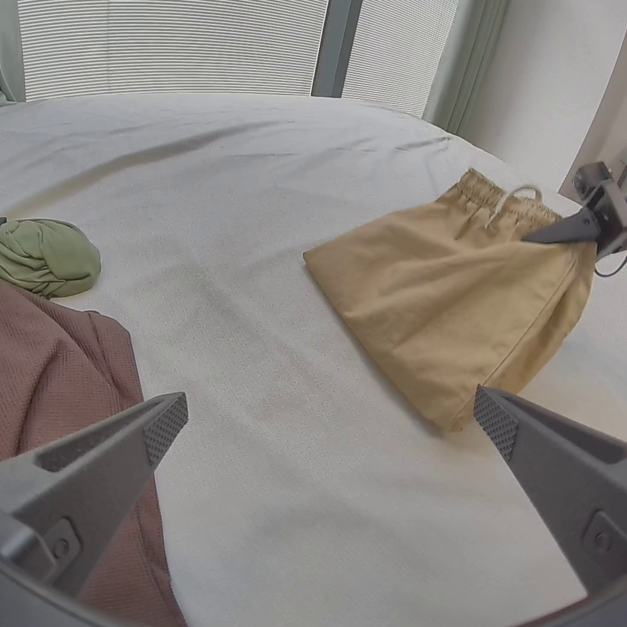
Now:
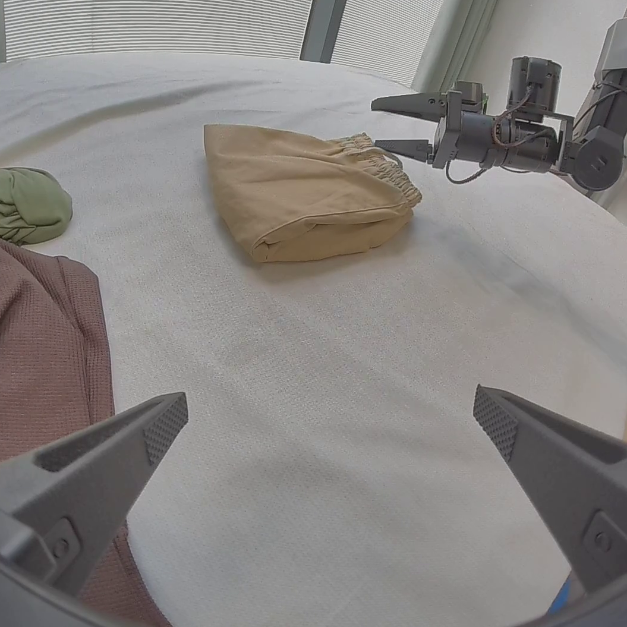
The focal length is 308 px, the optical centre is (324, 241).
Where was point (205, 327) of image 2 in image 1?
[236, 382]
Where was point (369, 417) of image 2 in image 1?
[395, 465]
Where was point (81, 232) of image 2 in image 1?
[110, 286]
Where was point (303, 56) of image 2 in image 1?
[315, 90]
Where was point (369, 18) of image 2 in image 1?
[378, 49]
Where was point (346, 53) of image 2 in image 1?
[357, 86]
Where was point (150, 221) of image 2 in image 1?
[177, 274]
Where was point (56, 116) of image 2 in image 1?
[79, 162]
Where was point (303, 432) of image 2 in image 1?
[333, 482]
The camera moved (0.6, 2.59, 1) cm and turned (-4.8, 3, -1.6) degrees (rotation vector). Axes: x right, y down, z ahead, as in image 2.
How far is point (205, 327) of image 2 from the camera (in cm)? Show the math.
Same point in image 1: (236, 382)
Lens distortion: too large to triangulate
Depth ≈ 22.7 cm
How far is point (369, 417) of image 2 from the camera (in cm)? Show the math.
Same point in image 1: (395, 465)
Lens distortion: too large to triangulate
Depth ≈ 20.3 cm
